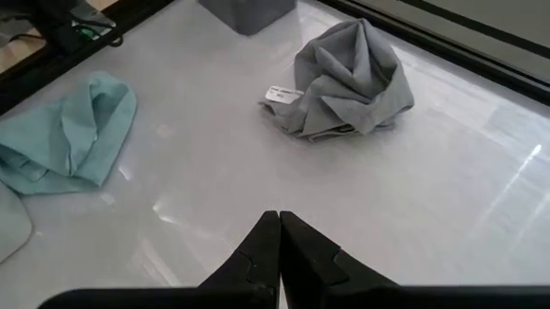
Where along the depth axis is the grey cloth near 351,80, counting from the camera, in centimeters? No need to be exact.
36 cm
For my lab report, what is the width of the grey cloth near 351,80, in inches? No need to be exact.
6 in
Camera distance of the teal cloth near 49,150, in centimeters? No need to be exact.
44 cm
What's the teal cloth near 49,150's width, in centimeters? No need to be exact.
21 cm
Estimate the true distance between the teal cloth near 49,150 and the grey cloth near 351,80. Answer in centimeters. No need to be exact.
42 cm
